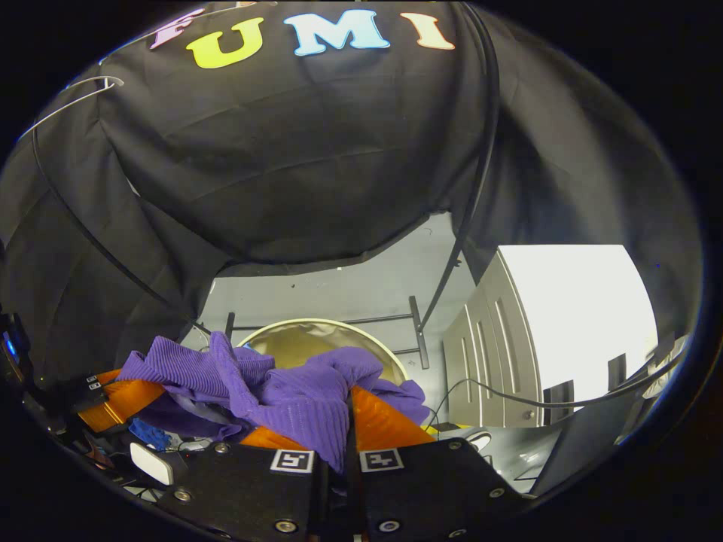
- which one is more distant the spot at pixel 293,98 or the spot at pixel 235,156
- the spot at pixel 235,156
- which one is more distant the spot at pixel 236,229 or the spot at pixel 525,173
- the spot at pixel 236,229
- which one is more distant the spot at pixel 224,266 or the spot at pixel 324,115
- the spot at pixel 224,266
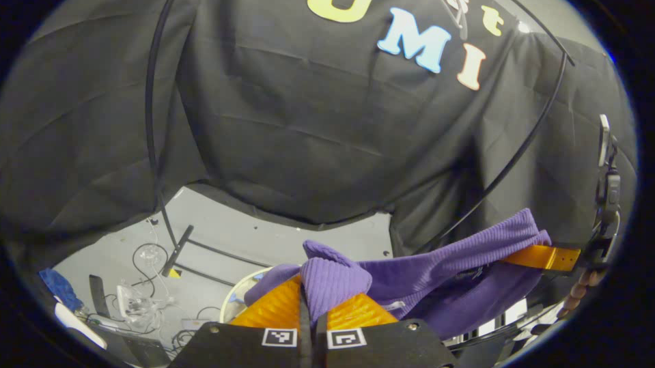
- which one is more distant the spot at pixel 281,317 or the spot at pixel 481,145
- the spot at pixel 481,145
